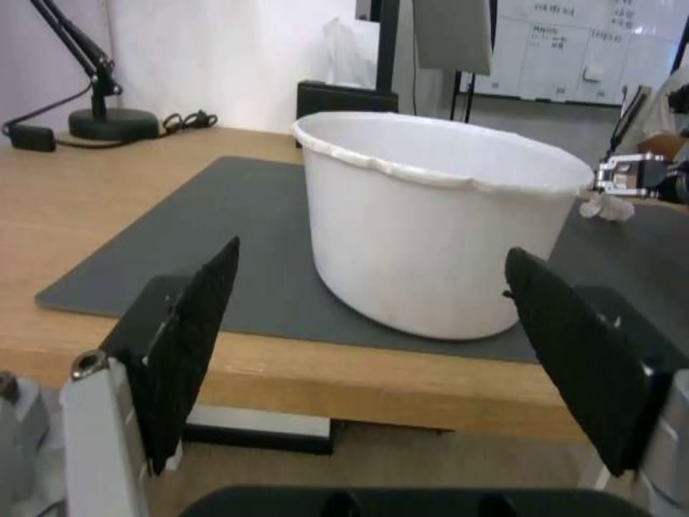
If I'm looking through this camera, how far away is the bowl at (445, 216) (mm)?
Around 200 millimeters
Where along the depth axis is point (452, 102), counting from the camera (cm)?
Around 268.6 centimeters
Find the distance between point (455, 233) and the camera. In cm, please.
Around 20.3 centimeters
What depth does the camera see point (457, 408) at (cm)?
Around 21.7 centimeters
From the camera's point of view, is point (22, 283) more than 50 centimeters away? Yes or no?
No
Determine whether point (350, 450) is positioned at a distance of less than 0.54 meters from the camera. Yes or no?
No
